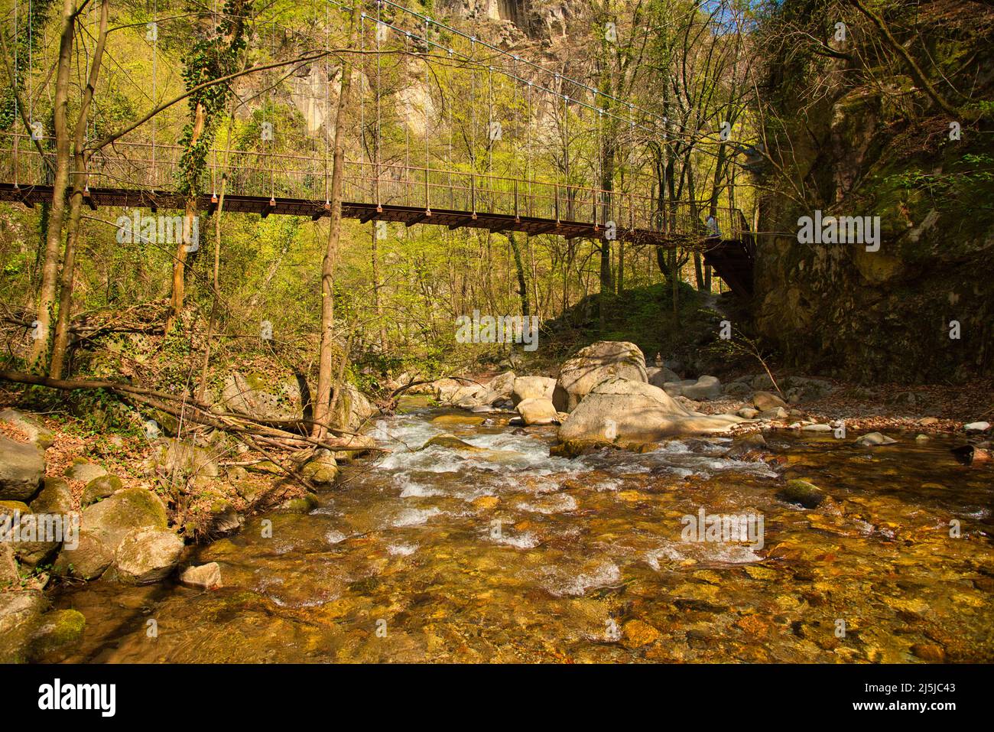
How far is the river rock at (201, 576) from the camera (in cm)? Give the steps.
Endpoints: (179, 576), (221, 576)
Actual size ~ 29.0 cm
Size in the image = 221 - 179 = 42 px
Focal length ~ 540 px
Depth = focal length * actual size / size in the image = 540 * 29.0 / 42 = 372.9 cm
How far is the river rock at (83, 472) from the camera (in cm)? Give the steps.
Endpoints: (73, 462), (106, 474)
Actual size ~ 28.8 cm
Size in the image = sqrt((106 - 73)**2 + (474 - 462)**2) = 35 px
Depth = focal length * actual size / size in the image = 540 * 28.8 / 35 = 444.3 cm
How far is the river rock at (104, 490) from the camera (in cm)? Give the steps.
Endpoints: (80, 502), (122, 482)
Actual size ~ 36.1 cm
Size in the image = sqrt((122 - 80)**2 + (502 - 482)**2) = 47 px
Depth = focal length * actual size / size in the image = 540 * 36.1 / 47 = 414.8 cm
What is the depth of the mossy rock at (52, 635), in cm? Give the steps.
Endpoints: (28, 643), (86, 622)
Actual size ~ 33.0 cm
Size in the image = sqrt((86 - 28)**2 + (643 - 622)**2) = 62 px
Depth = focal length * actual size / size in the image = 540 * 33.0 / 62 = 287.4 cm
